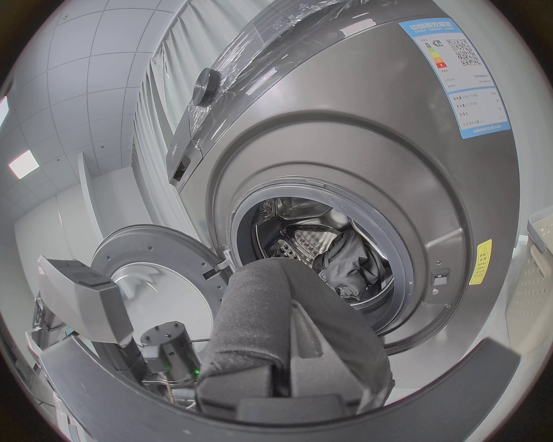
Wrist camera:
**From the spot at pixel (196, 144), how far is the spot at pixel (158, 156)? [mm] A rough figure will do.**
About 1500 mm.

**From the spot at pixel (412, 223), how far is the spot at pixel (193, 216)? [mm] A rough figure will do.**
About 432 mm.

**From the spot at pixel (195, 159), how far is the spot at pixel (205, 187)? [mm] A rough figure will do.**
About 58 mm.

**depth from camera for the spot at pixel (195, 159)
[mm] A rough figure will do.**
253 mm from the camera.

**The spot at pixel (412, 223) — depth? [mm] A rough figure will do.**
It's about 114 mm away.

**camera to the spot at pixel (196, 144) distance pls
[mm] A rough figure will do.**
Roughly 228 mm from the viewpoint.

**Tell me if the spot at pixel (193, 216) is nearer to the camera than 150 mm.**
No

